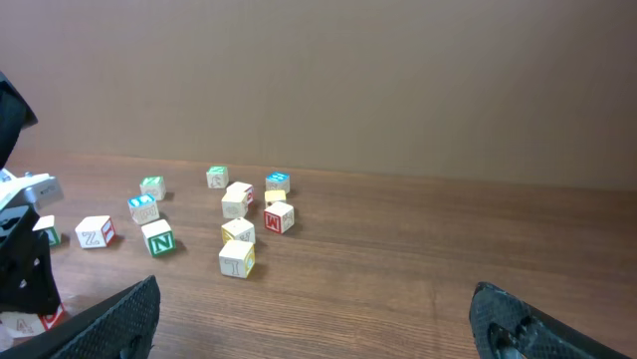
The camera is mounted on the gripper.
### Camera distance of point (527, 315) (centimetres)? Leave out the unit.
7.1

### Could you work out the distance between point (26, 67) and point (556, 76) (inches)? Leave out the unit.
39.5

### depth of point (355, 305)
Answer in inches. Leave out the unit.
13.1

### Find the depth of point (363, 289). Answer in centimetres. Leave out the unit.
35.2

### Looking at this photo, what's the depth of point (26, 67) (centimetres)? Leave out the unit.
66.3

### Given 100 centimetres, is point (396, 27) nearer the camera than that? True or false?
true

